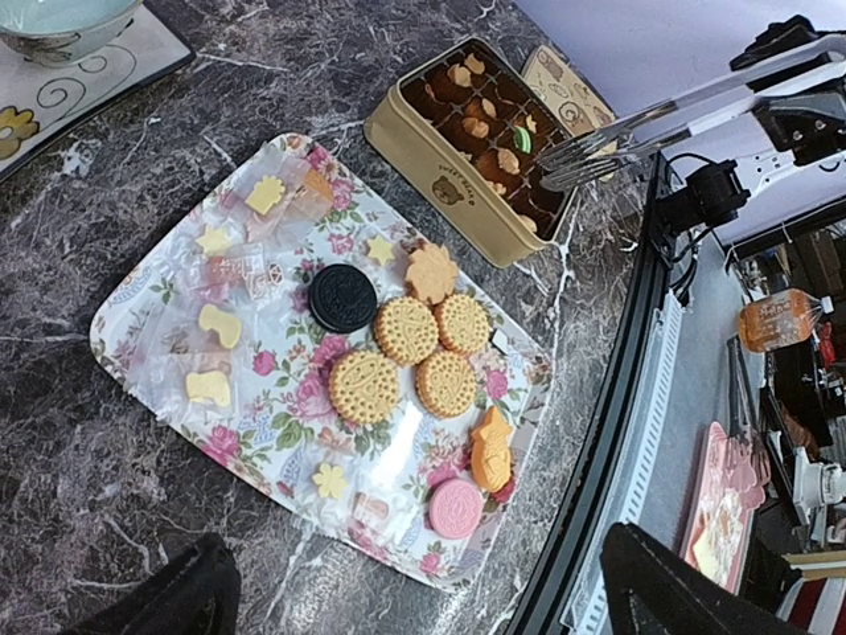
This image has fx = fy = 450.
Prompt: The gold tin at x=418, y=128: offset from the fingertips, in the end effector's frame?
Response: 1 mm right, 87 mm up, 295 mm forward.

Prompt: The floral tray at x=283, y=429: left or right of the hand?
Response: Left.

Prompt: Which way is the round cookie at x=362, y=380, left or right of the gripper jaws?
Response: Left.

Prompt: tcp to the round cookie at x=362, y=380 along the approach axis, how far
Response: 179 mm.

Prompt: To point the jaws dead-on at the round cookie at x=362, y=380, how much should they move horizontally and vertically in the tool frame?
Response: 34 mm left, 62 mm down.

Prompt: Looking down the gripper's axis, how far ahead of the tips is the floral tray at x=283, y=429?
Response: 146 mm.

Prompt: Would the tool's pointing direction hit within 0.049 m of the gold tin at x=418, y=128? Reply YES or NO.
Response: NO.

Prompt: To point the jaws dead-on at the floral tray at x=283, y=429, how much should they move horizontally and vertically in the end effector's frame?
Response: 80 mm left, 77 mm down.

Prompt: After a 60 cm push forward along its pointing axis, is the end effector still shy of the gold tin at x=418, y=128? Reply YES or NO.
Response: NO.

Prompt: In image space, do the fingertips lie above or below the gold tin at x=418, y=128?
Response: Below.

